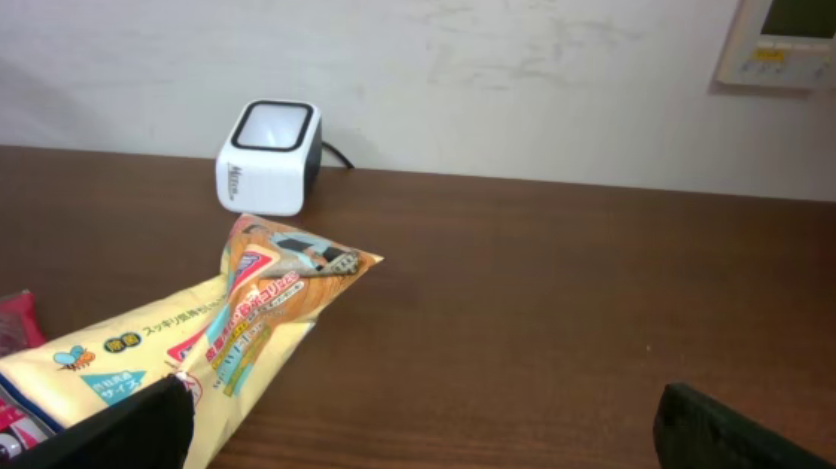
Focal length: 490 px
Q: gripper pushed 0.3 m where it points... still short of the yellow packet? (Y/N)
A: N
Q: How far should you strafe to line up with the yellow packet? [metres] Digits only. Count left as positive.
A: 0.120
